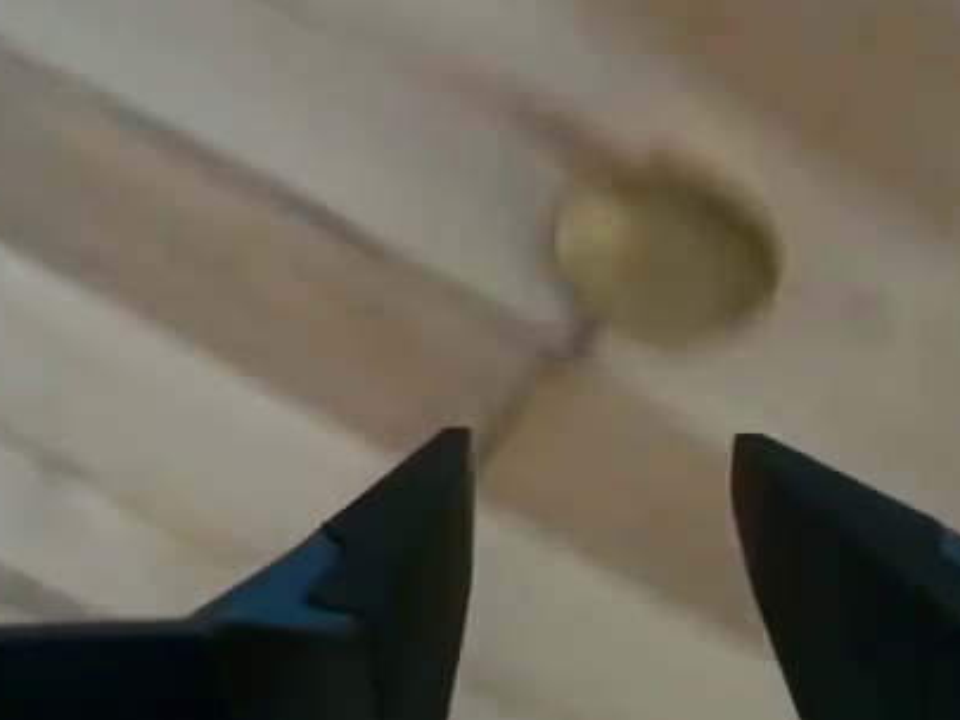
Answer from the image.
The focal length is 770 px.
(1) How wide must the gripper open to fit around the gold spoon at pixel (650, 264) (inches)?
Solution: 1.5
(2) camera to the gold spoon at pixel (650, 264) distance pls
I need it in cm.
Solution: 14.4
